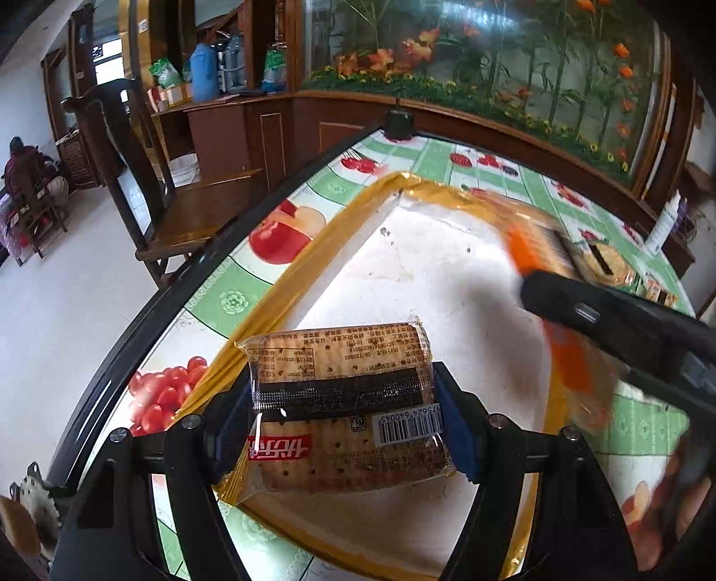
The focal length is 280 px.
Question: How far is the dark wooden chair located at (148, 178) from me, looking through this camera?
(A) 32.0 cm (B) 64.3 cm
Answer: B

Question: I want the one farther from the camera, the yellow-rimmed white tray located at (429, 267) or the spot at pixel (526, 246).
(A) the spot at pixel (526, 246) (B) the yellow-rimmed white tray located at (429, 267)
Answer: B

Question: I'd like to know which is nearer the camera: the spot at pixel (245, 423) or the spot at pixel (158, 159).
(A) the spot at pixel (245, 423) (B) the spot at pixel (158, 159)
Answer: A

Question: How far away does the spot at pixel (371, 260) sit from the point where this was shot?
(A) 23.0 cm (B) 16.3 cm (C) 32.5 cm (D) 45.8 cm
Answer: A

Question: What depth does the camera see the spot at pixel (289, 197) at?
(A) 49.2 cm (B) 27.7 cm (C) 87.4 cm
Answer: B

